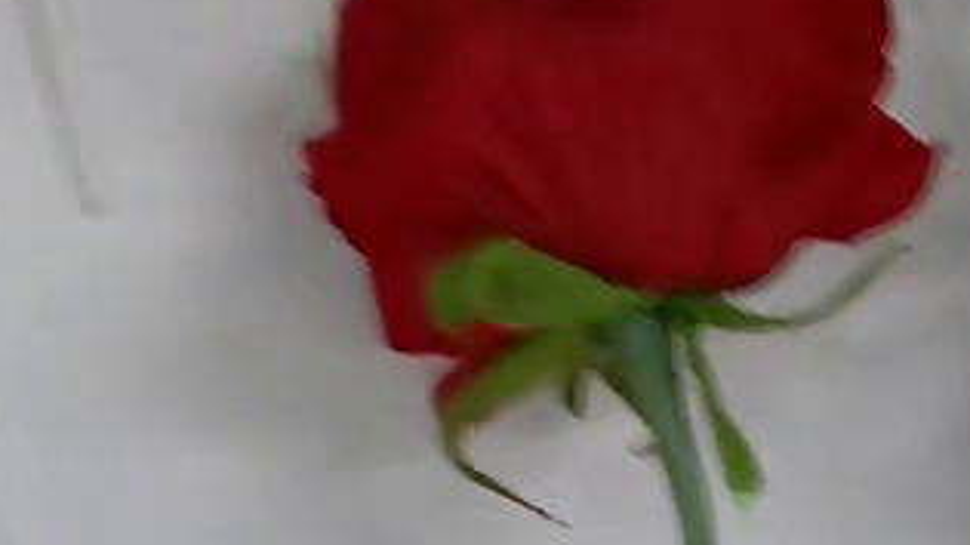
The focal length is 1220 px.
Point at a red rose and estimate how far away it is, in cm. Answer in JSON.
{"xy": [642, 66], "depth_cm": 15.1}
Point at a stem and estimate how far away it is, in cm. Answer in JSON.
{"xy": [648, 361], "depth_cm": 17.0}
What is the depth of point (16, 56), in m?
0.208
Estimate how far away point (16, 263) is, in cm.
21.3
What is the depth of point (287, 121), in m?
0.215
